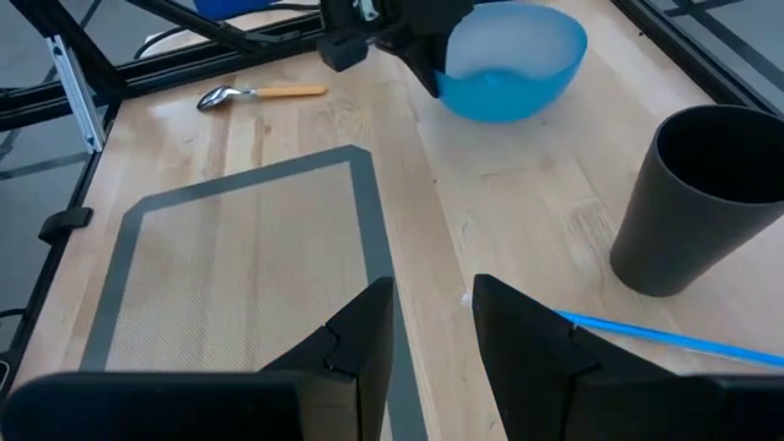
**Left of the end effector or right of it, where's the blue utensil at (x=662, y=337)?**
Right.

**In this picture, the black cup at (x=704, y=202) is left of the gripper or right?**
Right.

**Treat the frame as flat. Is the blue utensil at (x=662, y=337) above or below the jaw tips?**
Below.

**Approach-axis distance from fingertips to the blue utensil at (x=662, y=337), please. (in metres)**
Roughly 0.142 m.

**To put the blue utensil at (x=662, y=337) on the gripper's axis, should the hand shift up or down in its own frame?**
Down.

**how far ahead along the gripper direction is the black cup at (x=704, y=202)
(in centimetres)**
Roughly 10.1 cm.

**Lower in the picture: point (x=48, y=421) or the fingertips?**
Point (x=48, y=421).

